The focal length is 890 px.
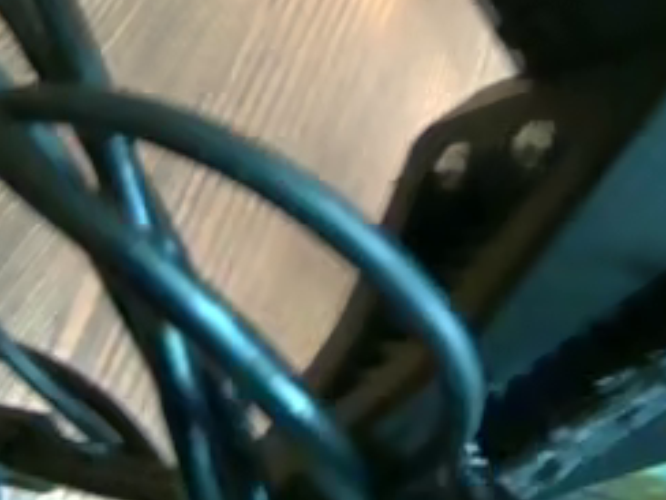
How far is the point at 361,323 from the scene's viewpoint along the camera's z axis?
0.13m

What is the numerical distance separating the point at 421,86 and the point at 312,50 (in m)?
0.14

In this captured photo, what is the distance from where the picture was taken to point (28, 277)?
31.7 centimetres

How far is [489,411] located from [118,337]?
26.6 cm

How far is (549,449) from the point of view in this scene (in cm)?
10.8

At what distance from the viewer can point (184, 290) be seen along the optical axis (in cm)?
8.6

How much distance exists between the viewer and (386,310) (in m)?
0.13

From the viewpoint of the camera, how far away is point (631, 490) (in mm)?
1572

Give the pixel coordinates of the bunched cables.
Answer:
(42, 110)

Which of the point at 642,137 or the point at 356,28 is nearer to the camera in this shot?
the point at 642,137

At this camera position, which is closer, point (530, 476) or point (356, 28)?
point (530, 476)

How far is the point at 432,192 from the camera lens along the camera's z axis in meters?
0.15

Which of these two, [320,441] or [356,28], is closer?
[320,441]

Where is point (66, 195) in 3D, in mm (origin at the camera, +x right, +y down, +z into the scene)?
(-26, -5, 84)

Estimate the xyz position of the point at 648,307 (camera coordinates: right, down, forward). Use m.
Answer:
(0.038, 0.007, 0.113)

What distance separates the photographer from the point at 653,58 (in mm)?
115

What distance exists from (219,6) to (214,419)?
36.4cm

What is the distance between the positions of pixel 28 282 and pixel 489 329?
0.25m
